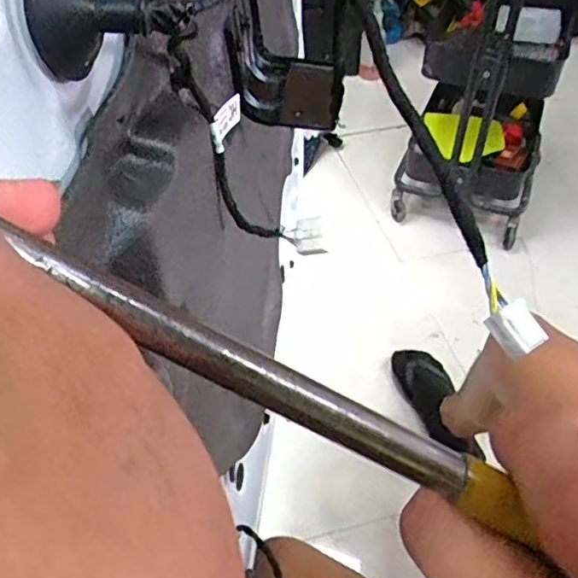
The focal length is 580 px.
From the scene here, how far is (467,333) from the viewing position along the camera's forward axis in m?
1.388

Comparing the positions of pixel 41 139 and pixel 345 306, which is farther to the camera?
pixel 345 306

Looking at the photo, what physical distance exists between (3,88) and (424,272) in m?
1.284

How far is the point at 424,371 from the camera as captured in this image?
1272 millimetres

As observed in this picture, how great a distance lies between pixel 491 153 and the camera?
1497 millimetres

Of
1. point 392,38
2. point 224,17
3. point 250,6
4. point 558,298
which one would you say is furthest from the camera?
point 392,38

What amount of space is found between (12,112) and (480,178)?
145.1 cm

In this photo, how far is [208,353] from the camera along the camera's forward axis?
4.49 inches

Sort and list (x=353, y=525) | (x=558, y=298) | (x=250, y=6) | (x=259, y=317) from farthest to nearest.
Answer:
(x=558, y=298)
(x=353, y=525)
(x=259, y=317)
(x=250, y=6)

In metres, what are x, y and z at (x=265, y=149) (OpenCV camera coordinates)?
(-0.025, -0.148, 0.611)

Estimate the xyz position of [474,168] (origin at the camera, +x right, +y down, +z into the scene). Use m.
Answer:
(0.471, -0.307, 1.486)

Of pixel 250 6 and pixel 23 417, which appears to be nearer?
pixel 23 417

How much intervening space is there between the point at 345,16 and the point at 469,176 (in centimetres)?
101.1

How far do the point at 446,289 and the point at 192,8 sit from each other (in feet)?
4.077

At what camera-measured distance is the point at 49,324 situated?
0.235ft

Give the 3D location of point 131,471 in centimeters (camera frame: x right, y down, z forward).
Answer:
(-1.9, 2.2, 7.1)

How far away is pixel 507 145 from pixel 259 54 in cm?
120.4

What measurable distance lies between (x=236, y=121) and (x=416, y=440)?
0.308m

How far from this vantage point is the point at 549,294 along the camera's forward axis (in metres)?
1.389

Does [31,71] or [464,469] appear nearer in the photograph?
[464,469]

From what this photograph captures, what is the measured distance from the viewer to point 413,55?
2.391m

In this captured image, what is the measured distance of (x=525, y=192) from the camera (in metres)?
1.543

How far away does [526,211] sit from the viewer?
153.8 cm
